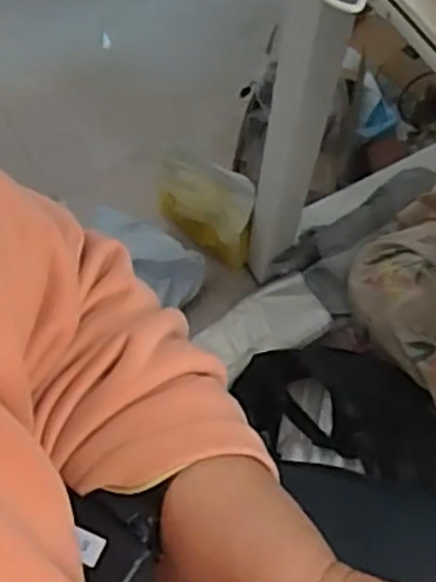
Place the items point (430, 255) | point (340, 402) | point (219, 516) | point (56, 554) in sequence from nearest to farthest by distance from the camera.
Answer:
point (56, 554) < point (219, 516) < point (340, 402) < point (430, 255)

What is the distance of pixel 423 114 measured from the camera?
1301 millimetres

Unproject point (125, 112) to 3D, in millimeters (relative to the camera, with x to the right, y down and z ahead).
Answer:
(-176, -340, 1375)

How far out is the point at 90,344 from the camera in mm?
353

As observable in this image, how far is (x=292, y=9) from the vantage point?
1.351 metres

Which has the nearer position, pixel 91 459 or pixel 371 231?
pixel 91 459

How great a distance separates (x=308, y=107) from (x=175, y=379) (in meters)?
0.861

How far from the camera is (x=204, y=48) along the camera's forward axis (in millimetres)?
1413

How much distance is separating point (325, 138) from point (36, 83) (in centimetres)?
56.2

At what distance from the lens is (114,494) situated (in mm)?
352

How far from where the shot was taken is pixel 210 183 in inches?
42.73

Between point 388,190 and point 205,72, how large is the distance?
473 mm

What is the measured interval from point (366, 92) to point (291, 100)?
0.208 m

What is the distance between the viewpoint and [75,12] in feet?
4.671

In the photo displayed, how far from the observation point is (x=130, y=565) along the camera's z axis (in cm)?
32.9

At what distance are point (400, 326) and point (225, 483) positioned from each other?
28.96 inches

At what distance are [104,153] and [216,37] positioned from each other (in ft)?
1.057

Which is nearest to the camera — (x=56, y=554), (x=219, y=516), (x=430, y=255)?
(x=56, y=554)

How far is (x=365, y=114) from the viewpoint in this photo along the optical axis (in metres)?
1.271

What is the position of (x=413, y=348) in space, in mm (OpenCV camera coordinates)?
(265, 75, 1028)

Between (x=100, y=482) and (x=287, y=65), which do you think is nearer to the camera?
(x=100, y=482)

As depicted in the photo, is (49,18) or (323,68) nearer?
(323,68)

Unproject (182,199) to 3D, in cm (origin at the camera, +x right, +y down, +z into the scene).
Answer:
(-5.6, -14.5, 115.1)
